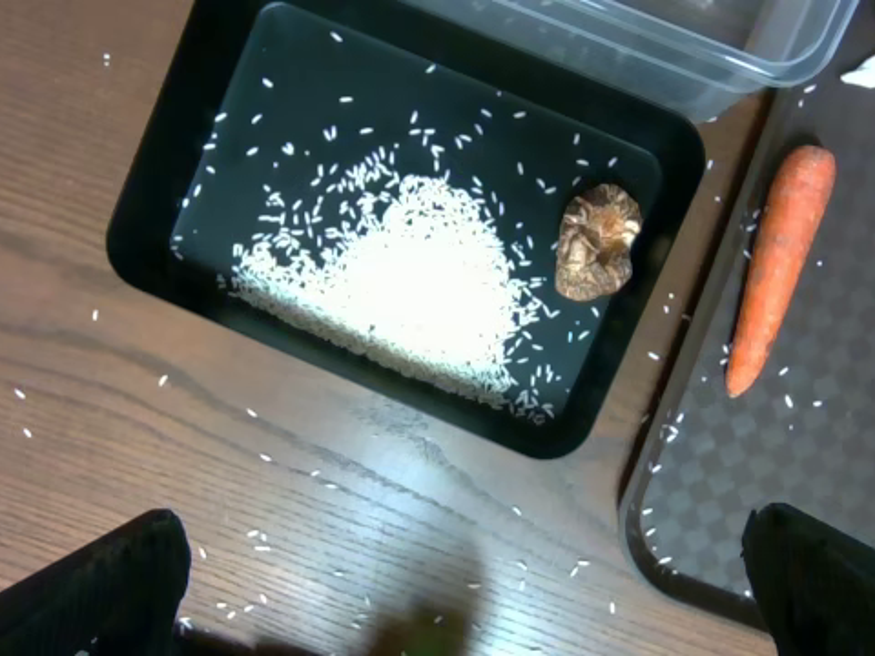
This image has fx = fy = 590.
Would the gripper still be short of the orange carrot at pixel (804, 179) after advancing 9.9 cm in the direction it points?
yes

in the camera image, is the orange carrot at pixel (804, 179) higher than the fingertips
Yes.

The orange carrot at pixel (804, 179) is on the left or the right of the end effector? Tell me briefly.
The orange carrot at pixel (804, 179) is positioned to the gripper's right.

